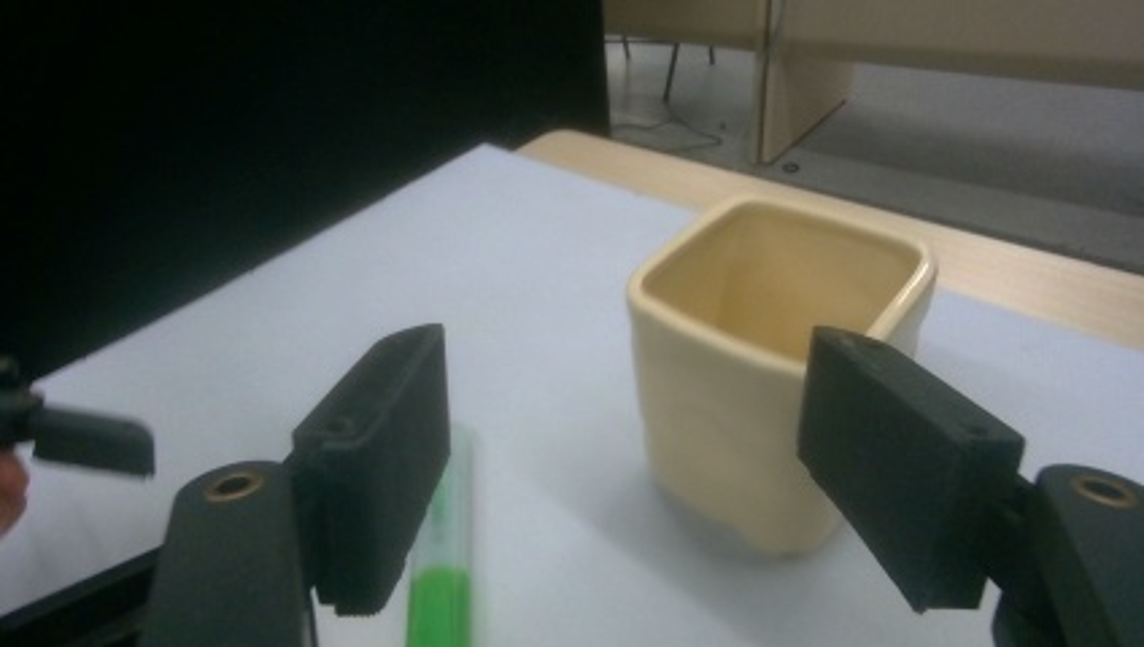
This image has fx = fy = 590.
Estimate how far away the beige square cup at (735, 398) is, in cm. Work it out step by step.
Real size ≈ 13.3 cm
Opposite edges: (688, 507), (819, 208)
Apparent size = √((819 − 688)² + (507 − 208)²) = 326 px
Depth = focal length × real size / apparent size = 590 × 13.3 / 326 = 24.1 cm
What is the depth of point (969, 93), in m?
2.039
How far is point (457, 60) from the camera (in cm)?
100.3
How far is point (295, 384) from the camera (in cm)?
35.7
